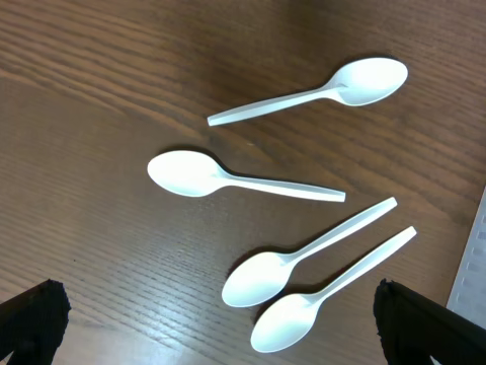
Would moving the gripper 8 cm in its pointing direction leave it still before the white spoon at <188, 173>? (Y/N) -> Y
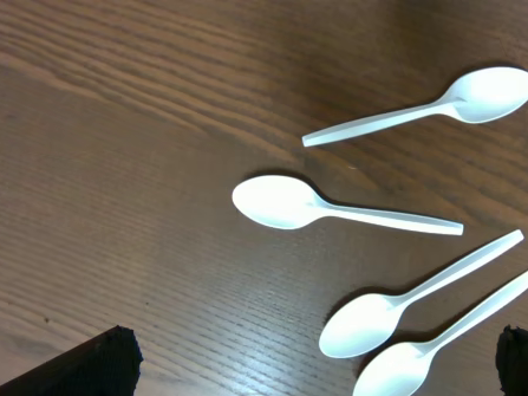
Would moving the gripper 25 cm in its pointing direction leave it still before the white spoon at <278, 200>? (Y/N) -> N
